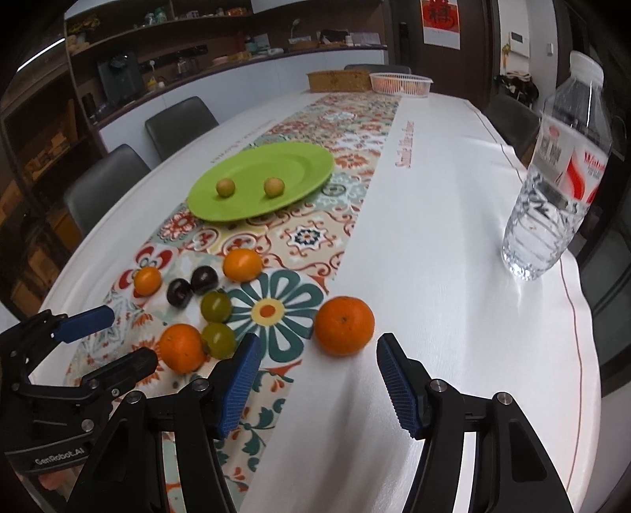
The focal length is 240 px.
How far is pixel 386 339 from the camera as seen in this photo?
0.366 ft

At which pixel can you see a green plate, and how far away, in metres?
[275, 161], 0.365 metres

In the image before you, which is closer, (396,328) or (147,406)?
(147,406)

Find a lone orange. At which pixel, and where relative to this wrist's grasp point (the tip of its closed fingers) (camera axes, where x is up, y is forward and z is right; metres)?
(344, 325), offset (0.003, 0.019, 0.015)

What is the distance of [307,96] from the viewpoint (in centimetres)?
79.8

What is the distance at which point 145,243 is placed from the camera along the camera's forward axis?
29.3 centimetres

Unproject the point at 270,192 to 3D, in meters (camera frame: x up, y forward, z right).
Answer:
(0.096, 0.280, -0.059)

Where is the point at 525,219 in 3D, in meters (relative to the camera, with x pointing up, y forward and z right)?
(0.046, 0.152, 0.181)

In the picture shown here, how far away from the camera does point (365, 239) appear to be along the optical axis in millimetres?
236

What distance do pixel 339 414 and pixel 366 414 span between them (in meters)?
0.02

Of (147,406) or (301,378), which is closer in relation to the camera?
(147,406)

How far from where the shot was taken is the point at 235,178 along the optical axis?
351 millimetres

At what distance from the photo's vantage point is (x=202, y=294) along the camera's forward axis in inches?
8.48

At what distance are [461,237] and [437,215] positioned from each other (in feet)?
0.13

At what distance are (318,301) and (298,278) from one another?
31 millimetres

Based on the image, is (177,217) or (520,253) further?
(177,217)

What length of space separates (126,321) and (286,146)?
13.99 inches

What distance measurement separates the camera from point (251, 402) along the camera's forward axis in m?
0.15

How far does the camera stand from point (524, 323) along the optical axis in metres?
0.15

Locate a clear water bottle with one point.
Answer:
(556, 185)
